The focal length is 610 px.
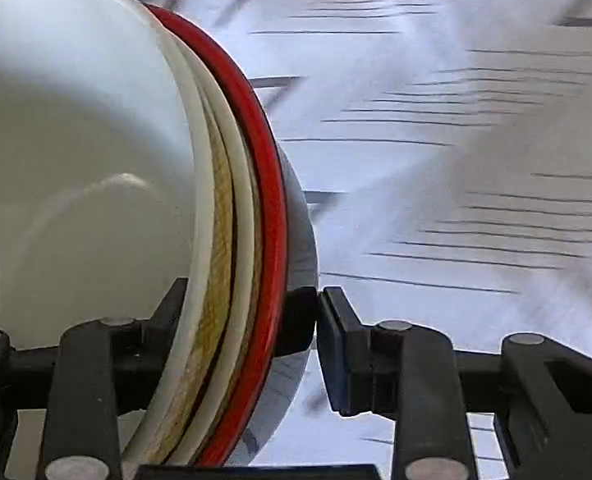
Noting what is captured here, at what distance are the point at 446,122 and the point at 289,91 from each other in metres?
0.09

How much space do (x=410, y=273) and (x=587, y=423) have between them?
8.23 inches

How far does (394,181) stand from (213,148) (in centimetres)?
19.5

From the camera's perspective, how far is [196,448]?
10.0 cm

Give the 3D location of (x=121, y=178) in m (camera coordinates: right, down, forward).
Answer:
(-0.051, -0.018, 0.175)

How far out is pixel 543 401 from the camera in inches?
2.91

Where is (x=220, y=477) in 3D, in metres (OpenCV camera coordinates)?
(-0.007, 0.025, 0.061)

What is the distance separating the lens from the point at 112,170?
17.4 centimetres

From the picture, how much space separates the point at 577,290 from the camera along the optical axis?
0.800ft

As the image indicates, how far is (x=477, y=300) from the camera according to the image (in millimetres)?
260

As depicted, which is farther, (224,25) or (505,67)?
(224,25)

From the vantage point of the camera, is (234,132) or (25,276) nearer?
(234,132)

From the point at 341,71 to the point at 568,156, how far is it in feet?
0.44

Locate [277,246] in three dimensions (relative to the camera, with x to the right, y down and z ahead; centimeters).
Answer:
(-0.3, 0.1, 11.2)

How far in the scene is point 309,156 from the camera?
0.32 meters

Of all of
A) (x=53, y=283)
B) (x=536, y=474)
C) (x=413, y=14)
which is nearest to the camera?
(x=536, y=474)

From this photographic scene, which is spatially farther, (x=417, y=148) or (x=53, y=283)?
(x=417, y=148)

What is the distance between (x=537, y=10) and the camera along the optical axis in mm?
298

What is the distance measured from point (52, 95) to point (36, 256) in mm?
52

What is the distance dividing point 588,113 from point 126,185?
21.6 cm

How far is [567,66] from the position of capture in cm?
28.0

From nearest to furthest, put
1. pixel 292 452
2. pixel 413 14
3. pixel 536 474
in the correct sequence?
pixel 536 474 → pixel 292 452 → pixel 413 14

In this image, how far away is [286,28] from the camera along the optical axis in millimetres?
356
